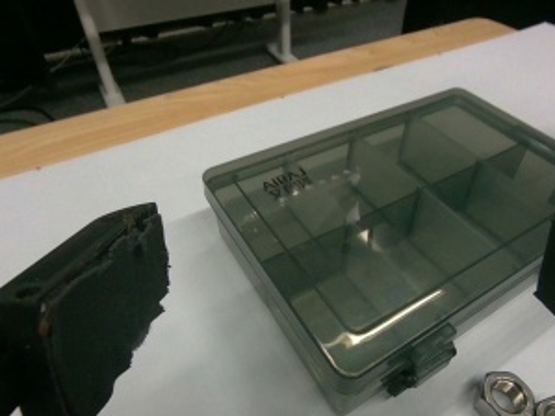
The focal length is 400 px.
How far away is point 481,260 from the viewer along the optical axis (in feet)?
0.559

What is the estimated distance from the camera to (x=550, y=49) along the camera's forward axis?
0.431 metres

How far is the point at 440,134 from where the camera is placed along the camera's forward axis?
250 mm

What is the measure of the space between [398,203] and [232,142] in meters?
0.154

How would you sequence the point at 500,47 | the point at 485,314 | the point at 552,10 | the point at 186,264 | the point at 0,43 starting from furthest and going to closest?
the point at 0,43 → the point at 552,10 → the point at 500,47 → the point at 186,264 → the point at 485,314

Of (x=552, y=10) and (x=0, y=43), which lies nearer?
(x=552, y=10)

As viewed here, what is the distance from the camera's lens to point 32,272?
0.220 feet

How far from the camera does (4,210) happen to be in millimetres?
269

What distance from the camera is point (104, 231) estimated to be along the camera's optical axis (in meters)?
0.080

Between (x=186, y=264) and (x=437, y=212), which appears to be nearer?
(x=437, y=212)

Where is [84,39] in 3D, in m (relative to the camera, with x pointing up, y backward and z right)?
(0.727, -1.814, -0.828)

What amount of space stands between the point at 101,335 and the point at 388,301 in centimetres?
11.8

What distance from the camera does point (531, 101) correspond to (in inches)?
13.87

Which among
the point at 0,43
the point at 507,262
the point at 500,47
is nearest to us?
the point at 507,262

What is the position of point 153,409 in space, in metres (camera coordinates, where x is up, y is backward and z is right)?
(-0.086, -0.177, -0.053)

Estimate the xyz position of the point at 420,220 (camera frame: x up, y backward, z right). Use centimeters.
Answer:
(-0.6, -20.5, 7.5)

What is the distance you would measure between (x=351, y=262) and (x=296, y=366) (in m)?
0.056

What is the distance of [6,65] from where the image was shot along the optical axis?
1455 millimetres

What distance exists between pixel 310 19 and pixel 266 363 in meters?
2.208

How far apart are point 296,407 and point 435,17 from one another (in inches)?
53.61

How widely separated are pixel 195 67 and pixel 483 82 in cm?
157.6

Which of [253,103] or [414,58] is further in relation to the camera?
[414,58]

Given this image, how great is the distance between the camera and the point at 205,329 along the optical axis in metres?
0.203
